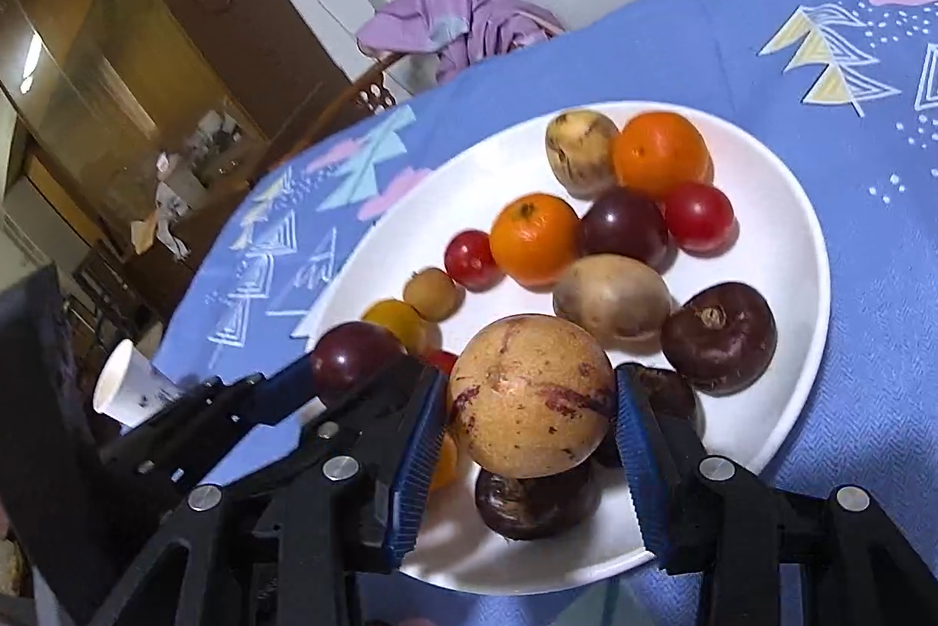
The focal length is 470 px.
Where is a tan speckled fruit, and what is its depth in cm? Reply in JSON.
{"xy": [534, 399], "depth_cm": 10.5}
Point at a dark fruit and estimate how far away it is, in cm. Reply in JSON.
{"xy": [721, 337], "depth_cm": 15.0}
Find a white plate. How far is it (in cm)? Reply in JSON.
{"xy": [777, 253], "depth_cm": 17.4}
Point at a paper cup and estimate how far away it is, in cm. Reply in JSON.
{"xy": [133, 389], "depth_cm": 27.0}
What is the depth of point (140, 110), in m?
1.338
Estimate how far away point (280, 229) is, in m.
0.459
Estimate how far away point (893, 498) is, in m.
0.110
